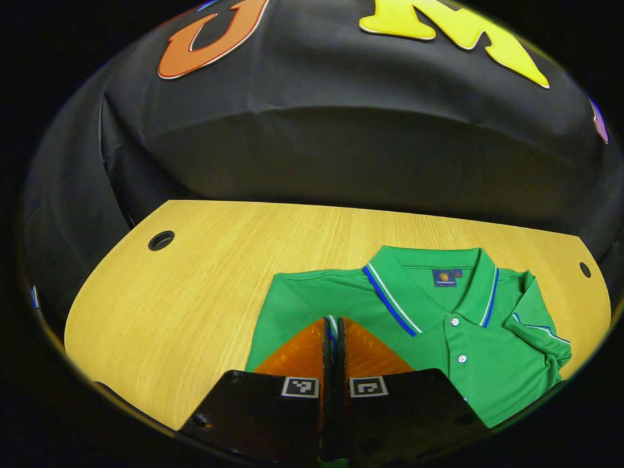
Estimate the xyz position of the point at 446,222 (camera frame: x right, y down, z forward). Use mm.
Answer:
(198, -20, 263)

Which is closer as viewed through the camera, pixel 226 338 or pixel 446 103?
pixel 226 338

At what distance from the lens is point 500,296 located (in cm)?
14.5

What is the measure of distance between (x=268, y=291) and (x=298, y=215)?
147 mm

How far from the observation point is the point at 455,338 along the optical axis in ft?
0.417

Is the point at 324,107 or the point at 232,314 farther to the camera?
the point at 324,107

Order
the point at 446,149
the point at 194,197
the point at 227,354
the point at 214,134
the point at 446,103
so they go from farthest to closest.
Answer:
the point at 194,197 > the point at 214,134 > the point at 446,149 > the point at 446,103 > the point at 227,354

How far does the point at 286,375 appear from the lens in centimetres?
7.4

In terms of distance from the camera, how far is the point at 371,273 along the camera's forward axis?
204mm

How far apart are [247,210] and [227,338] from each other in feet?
0.759

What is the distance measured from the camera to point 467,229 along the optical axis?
247mm

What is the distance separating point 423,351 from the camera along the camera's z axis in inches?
5.01

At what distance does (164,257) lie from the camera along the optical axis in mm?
242

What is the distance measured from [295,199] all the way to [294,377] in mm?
316

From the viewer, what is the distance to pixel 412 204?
0.296 m

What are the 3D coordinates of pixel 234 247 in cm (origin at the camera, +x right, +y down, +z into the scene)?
(-9.9, 2.0, 25.2)

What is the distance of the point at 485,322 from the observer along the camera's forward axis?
12.9cm

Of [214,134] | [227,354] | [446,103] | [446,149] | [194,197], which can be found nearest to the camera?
[227,354]

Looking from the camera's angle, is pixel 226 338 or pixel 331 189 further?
pixel 331 189

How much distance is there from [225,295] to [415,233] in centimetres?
24.4

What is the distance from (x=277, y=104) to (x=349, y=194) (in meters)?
0.195

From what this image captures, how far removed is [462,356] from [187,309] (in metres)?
0.261

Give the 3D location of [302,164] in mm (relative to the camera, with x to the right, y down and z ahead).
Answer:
(-16, -121, 301)
